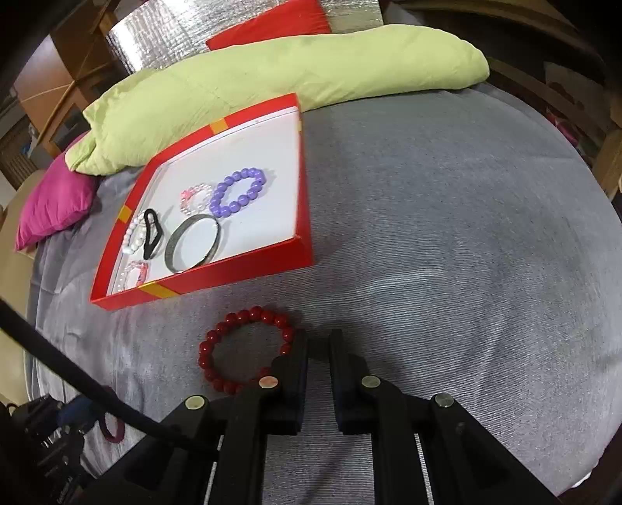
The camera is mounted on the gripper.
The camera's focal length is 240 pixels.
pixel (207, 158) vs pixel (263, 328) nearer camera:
pixel (263, 328)
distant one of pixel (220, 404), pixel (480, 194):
pixel (480, 194)
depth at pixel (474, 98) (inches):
8.9
